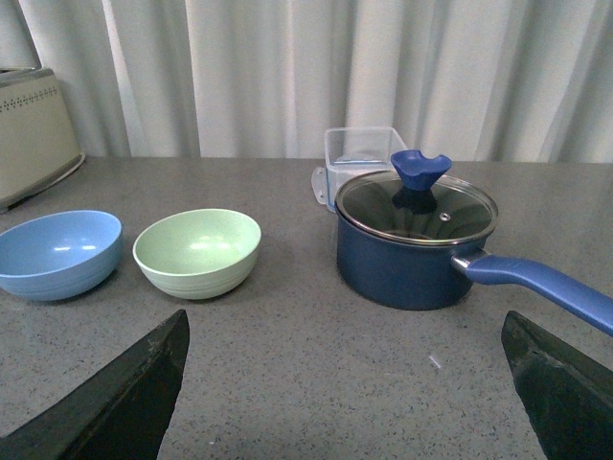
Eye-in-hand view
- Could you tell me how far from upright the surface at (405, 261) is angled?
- 4°
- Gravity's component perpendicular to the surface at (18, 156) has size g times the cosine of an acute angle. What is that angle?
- 90°
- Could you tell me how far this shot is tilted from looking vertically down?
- 60°
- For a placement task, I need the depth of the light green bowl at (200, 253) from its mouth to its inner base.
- 2.1 in
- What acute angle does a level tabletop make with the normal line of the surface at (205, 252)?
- 55°
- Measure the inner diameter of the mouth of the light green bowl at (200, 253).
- 5.1 in
